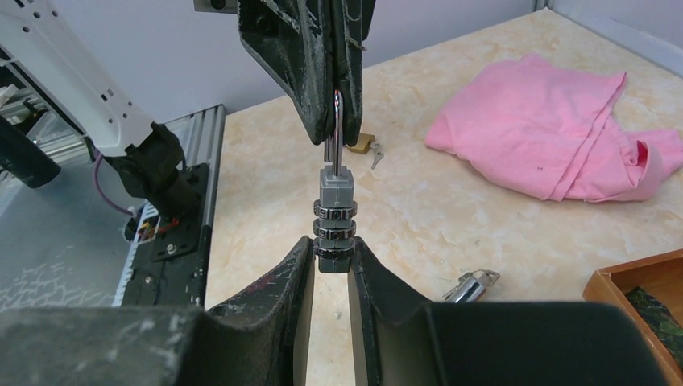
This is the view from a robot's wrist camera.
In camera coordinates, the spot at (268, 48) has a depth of 0.139 m.
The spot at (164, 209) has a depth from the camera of 0.524 m.
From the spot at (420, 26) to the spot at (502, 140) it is 0.418 m.
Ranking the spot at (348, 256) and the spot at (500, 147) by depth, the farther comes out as the spot at (500, 147).
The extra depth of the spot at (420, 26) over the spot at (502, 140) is 0.299 m.
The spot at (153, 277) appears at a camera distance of 0.476 m.
